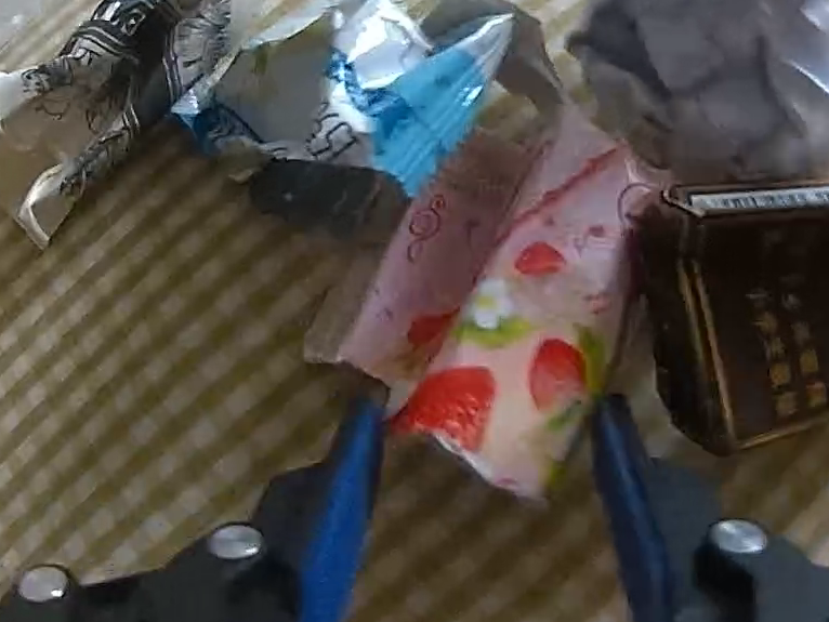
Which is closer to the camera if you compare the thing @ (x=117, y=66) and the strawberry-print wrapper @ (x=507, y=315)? the strawberry-print wrapper
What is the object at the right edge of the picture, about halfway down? It's a dark brown box with gold-coloured writing on it.
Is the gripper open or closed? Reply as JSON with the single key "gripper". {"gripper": "open"}
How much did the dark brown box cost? I can't tell the price of the box from this photo.
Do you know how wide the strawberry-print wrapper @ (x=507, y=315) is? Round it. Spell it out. three centimetres
